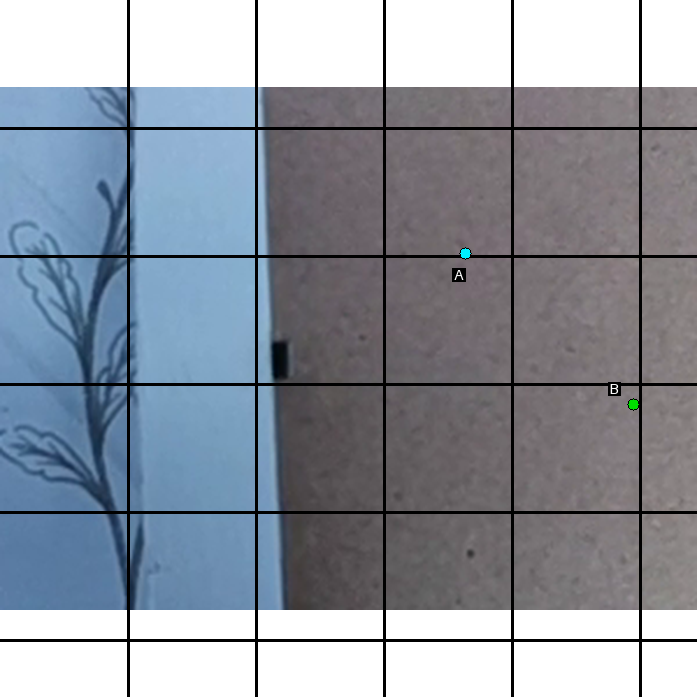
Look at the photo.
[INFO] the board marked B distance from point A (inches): 1.3
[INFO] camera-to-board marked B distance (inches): 4.2
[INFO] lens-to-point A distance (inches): 4.2
